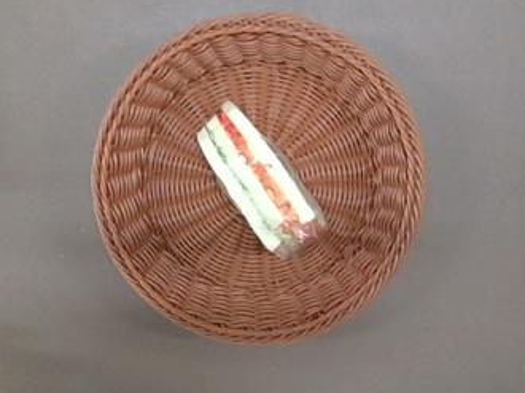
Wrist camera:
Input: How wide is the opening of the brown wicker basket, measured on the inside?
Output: about 27.5 cm
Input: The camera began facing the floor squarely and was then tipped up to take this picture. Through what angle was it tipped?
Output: about 8 degrees
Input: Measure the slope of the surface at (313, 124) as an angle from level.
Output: about 2 degrees
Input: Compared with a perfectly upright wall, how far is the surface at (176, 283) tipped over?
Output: about 38 degrees
